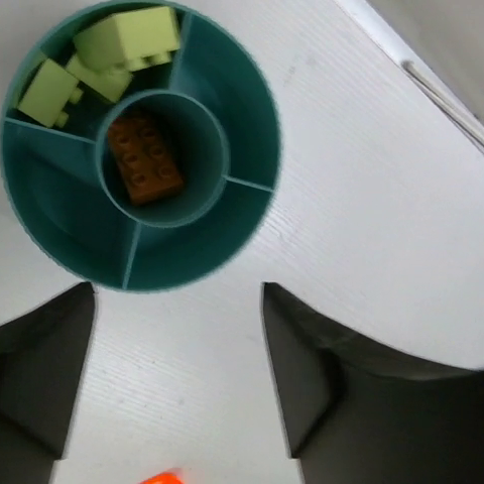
Q1. If the photo were flipped upside down, which of the orange-brown brick seen at 149,171 or the pale green brick seen at 109,83 would end up nearer the bottom edge?
A1. the pale green brick

Q2. Which half of the picture would contain the orange-brown brick seen at 149,171, left or right, after a flip that keeps the left and right edges where they are?
A2. left

